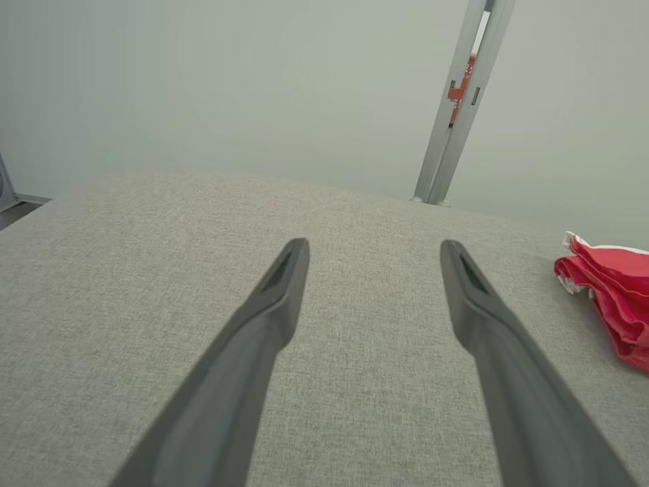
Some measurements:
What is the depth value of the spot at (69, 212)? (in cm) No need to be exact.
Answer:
around 35 cm
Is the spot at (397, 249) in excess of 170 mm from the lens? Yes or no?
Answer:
yes
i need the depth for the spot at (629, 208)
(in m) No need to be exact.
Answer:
around 0.70 m
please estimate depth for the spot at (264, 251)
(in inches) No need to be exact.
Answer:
around 12 in
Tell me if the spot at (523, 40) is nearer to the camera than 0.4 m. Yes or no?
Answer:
no
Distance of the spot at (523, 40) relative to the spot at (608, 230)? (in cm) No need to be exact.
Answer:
around 53 cm
